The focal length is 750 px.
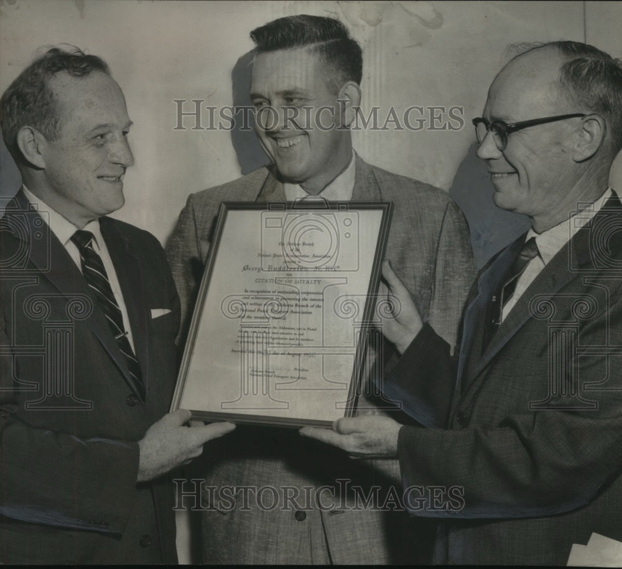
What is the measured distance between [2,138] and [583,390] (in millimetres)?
2389

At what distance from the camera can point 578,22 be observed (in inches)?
115

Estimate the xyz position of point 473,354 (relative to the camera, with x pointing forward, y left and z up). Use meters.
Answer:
(2.79, -0.61, -0.26)

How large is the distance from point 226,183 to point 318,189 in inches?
14.3

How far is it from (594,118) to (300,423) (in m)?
1.55

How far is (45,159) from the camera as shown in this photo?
284 cm

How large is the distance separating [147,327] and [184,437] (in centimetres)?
45

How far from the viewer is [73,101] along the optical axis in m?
2.83

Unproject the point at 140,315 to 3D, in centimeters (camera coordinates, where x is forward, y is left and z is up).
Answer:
(287, 65, -12)

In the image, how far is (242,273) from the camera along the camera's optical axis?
9.30ft

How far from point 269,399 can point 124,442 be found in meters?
0.56

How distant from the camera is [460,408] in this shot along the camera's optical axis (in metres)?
2.75

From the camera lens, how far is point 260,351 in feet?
9.24

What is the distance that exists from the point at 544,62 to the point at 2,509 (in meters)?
2.64

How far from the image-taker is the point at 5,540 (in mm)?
2828

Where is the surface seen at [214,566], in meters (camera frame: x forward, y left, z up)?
(2.89, 0.37, -1.09)

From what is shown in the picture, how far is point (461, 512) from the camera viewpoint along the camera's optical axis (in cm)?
276

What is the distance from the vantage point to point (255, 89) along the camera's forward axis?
114 inches
